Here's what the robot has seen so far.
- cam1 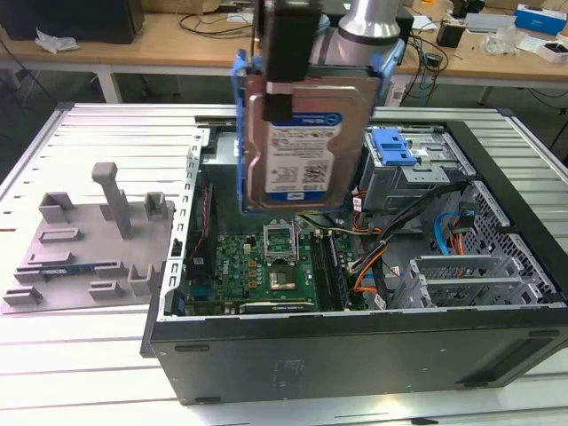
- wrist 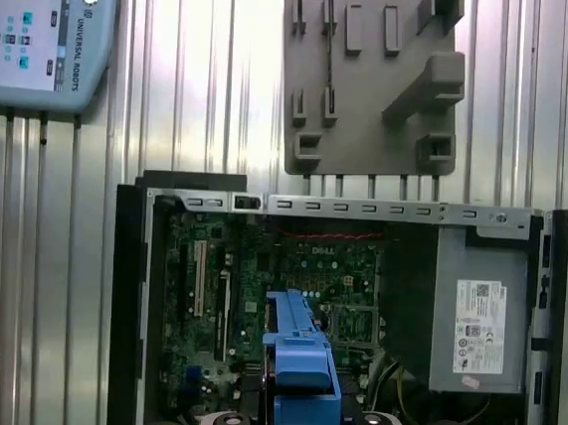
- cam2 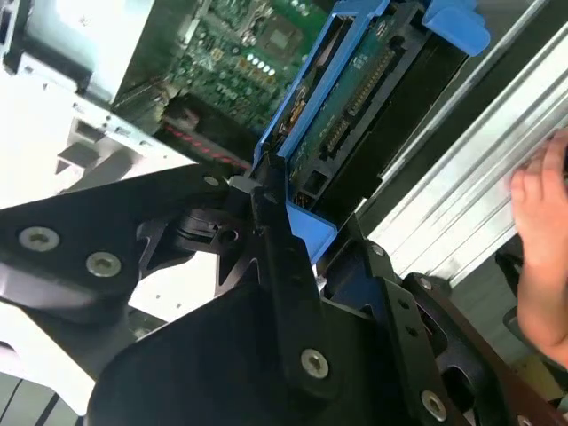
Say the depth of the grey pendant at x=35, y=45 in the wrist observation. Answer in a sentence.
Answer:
It's 44.1 centimeters away.
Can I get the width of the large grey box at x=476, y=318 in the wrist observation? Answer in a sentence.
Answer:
My estimate is 14.8 centimeters.
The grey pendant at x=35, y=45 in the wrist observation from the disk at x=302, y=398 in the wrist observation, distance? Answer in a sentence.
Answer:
My estimate is 50.0 centimeters.
